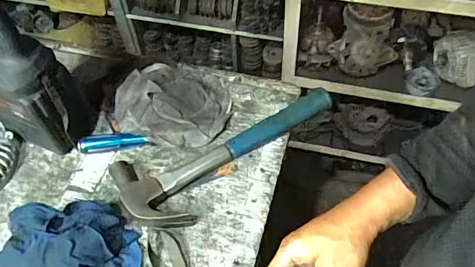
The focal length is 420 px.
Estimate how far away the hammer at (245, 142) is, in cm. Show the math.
Edges: (115, 183), (332, 104)
True size across the view ≈ 32.1 cm
Size in pixels = √((332 − 115)² + (183 − 104)²) = 231 px
Distance = focal length × true size / size in pixels = 420 × 32.1 / 231 = 58.4 cm
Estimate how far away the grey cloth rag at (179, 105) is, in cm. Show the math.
Edges: (114, 105), (232, 105)
True size across the view ≈ 18.1 cm
Size in pixels = 232 − 114 = 118 px
Distance = focal length × true size / size in pixels = 420 × 18.1 / 118 = 64.4 cm
